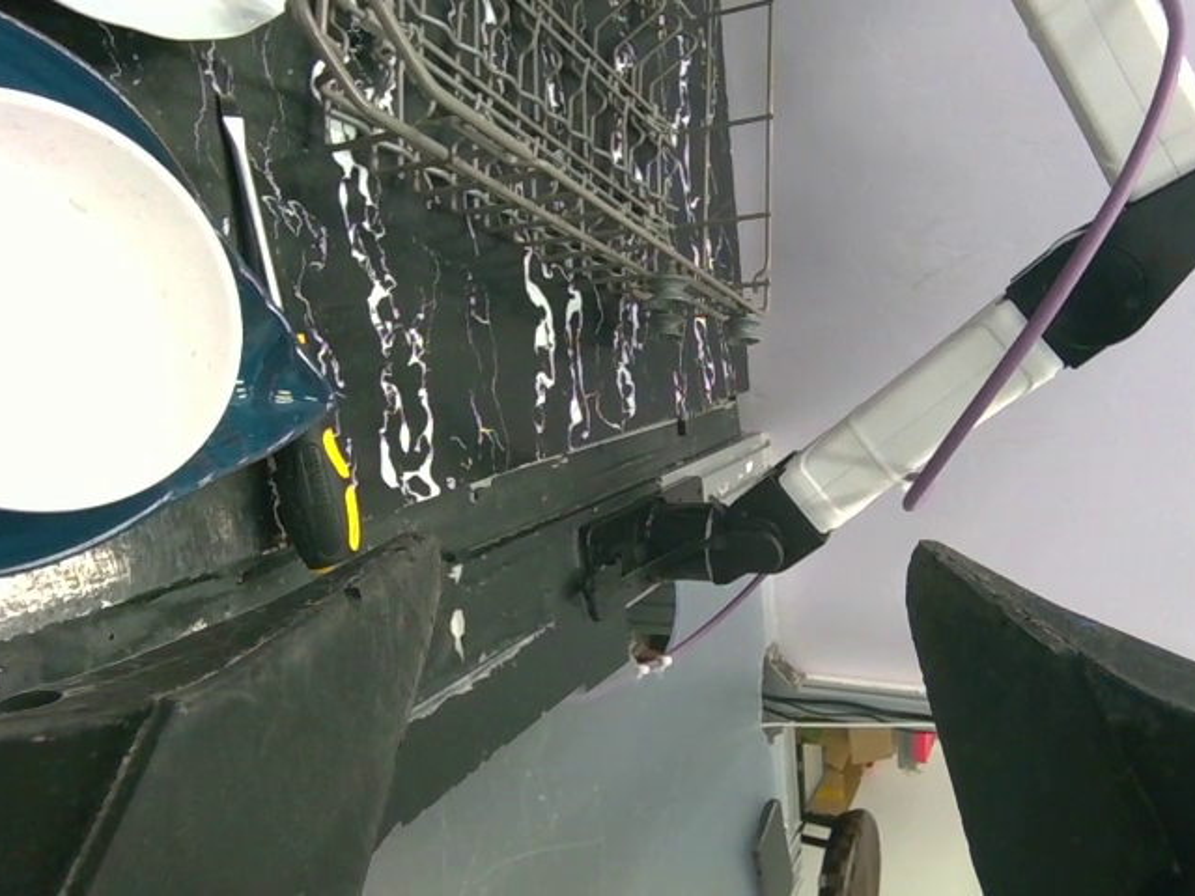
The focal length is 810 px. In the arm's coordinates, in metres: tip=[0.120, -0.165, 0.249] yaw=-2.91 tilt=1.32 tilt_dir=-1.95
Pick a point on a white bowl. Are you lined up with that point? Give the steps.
White bowl: pixel (71, 299)
Going straight down, the gripper lands at: (19, 526)
Error right in the picture ~ -0.002 m
Error up in the picture ~ 0.064 m
Picture right, in the arm's axes = (cos(yaw), sin(yaw)) = (cos(-2.91), sin(-2.91)) = (-0.973, -0.230)
Picture up, in the arm's axes = (-sin(yaw), cos(yaw)) = (0.230, -0.973)
Move = error right * picture right + error up * picture up = -0.002 * (-0.973, -0.230) + 0.064 * (0.230, -0.973) = (0.017, -0.062) m
Goal = tip + move = (0.120, -0.165) + (0.017, -0.062) = (0.137, -0.227) m
Length of the move = sqrt(0.017**2 + (-0.062)**2) = 0.064 m
Lined up (within 0.02 m)? 0.064 >= 0.02, so no
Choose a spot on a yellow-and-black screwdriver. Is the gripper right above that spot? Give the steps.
Yellow-and-black screwdriver: pixel (314, 484)
Going straight down, the gripper lands at: (19, 526)
Error right in the picture ~ 0.108 m
Error up in the picture ~ 0.014 m
Picture right, in the arm's axes = (cos(yaw), sin(yaw)) = (cos(-2.91), sin(-2.91)) = (-0.973, -0.230)
Picture up, in the arm's axes = (-sin(yaw), cos(yaw)) = (0.230, -0.973)
Move = error right * picture right + error up * picture up = 0.108 * (-0.973, -0.230) + 0.014 * (0.230, -0.973) = (-0.102, -0.038) m
Goal = tip + move = (0.120, -0.165) + (-0.102, -0.038) = (0.018, -0.203) m
Length of the move = sqrt((-0.102)**2 + (-0.038)**2) = 0.109 m
Lined up (within 0.02 m)? 0.109 >= 0.02, so no
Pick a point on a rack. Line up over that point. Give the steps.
Rack: pixel (540, 103)
Going straight down, the gripper lands at: (19, 526)
Error right in the picture ~ 0.280 m
Error up in the picture ~ 0.254 m
Picture right, in the arm's axes = (cos(yaw), sin(yaw)) = (cos(-2.91), sin(-2.91)) = (-0.973, -0.230)
Picture up, in the arm's axes = (-sin(yaw), cos(yaw)) = (0.230, -0.973)
Move = error right * picture right + error up * picture up = 0.280 * (-0.973, -0.230) + 0.254 * (0.230, -0.973) = (-0.214, -0.312) m
Goal = tip + move = (0.120, -0.165) + (-0.214, -0.312) = (-0.094, -0.477) m
Length of the move = sqrt((-0.214)**2 + (-0.312)**2) = 0.378 m
Already lined up (within 0.02 m)? 0.378 >= 0.02, so no
